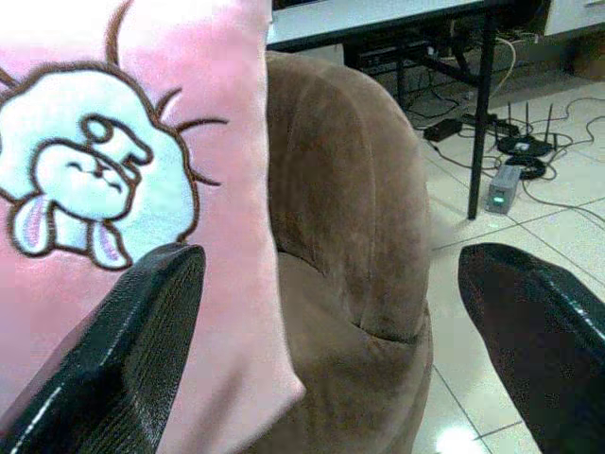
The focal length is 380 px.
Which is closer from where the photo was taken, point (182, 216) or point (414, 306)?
point (182, 216)

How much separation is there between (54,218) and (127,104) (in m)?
0.06

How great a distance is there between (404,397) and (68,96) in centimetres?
51.2

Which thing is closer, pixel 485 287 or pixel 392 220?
pixel 485 287

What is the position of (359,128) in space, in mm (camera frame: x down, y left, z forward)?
(-134, -85, 542)

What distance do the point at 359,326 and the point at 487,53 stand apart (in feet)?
2.71

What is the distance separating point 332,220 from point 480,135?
0.79 m

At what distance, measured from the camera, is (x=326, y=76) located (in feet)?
2.07

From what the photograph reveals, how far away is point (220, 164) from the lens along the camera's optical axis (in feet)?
0.62

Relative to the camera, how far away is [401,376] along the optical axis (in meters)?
0.53

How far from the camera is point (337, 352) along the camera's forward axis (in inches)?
21.62

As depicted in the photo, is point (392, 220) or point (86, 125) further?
point (392, 220)

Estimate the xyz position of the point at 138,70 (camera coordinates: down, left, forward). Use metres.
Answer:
(-0.064, 0.068, 0.161)

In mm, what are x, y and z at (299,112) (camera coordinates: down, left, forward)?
(-184, 1, 635)

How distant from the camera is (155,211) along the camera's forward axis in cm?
17.8

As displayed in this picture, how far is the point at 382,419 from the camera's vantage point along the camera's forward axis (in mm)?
484

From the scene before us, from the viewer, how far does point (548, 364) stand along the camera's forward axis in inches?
2.78

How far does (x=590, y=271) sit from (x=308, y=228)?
2.929 feet

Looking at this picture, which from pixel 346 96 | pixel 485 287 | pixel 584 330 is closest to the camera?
pixel 584 330

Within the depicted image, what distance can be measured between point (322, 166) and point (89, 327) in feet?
1.73

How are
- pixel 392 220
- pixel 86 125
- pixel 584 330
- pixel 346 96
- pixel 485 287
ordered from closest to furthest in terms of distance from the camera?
pixel 584 330 → pixel 485 287 → pixel 86 125 → pixel 392 220 → pixel 346 96

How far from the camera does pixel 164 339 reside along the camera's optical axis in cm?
7.4

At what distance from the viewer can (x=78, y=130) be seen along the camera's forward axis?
0.16 metres
